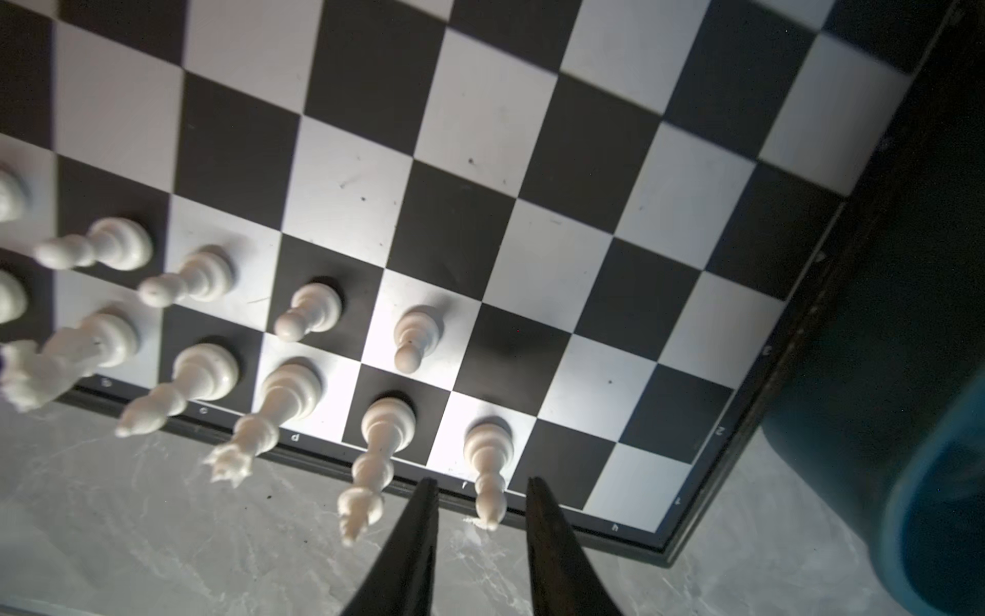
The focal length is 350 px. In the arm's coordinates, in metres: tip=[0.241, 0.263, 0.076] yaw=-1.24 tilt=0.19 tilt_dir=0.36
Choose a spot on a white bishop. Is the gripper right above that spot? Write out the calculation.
White bishop: at (488, 448)
Where the gripper would land: (478, 405)
Gap right in the image ≈ 0.004 m
Gap up in the image ≈ -0.011 m
Image right, in the arm's axes = (cos(yaw), sin(yaw)) = (cos(-1.24), sin(-1.24)) = (0.325, -0.946)
Image up, in the arm's axes = (-sin(yaw), cos(yaw)) = (0.946, 0.325)
Move = gap right * image right + gap up * image up = 0.004 * (0.325, -0.946) + (-0.011) * (0.946, 0.325) = (-0.009, -0.007) m
Goal = tip + move = (0.241, 0.263) + (-0.009, -0.007) = (0.232, 0.256) m
Length of the move = sqrt((-0.009)^2 + (-0.007)^2) = 0.011 m
Lined up (within 0.02 m)? 0.011 < 0.02, so yes
